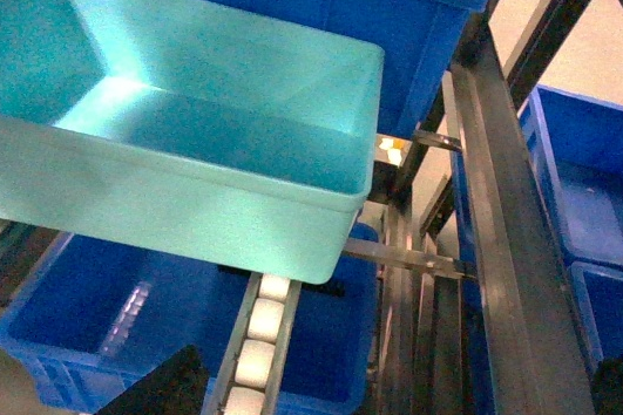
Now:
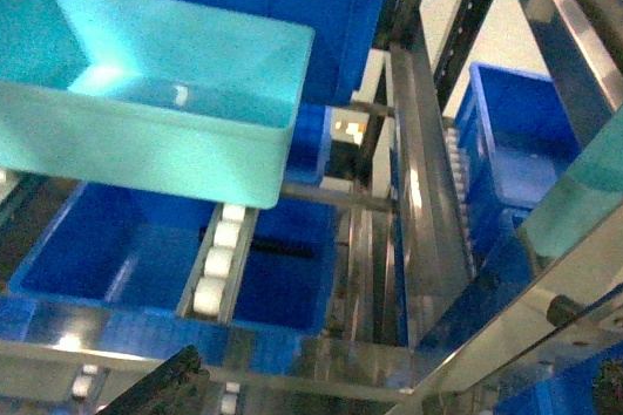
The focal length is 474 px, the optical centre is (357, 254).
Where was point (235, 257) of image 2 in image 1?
[276, 353]
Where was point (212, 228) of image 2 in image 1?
[248, 306]
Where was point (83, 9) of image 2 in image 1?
[99, 8]
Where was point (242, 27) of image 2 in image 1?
[294, 40]
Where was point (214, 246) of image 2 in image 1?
[249, 337]
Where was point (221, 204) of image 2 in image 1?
[260, 274]
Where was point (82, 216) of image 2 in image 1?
[87, 242]
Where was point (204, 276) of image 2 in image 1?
[237, 383]
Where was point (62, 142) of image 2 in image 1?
[58, 190]
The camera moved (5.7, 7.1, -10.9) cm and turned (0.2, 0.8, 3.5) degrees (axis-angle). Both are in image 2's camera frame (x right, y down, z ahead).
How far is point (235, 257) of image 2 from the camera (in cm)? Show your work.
In image 1: (276, 353)
Lens distortion: small
Without the rotation = (276, 353) rotated by (-0.2, -0.8, -3.5) degrees = (275, 360)
Parallax in y = 360 - 257 = 103 px
Pixels from centre = 360 - 254 = 106 px
Depth = (focal length * move down - pixels from centre * move ahead) / parallax = (474 * 7.1 - 106 * (-10.9)) / 103 = (3365.4 - (-1155.4)) / 103 = 4520.8 / 103 = 43.9 cm
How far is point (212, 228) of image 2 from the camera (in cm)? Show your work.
In image 1: (248, 306)
Lens distortion: small
Without the rotation = (248, 306) rotated by (-0.2, -0.8, -3.5) degrees = (244, 315)
Parallax in y = 315 - 228 = 87 px
Pixels from centre = 315 - 254 = 61 px
Depth = (focal length * move down - pixels from centre * move ahead) / parallax = (474 * 7.1 - 61 * (-10.9)) / 87 = (3365.4 - (-664.9)) / 87 = 4030.3 / 87 = 46.3 cm
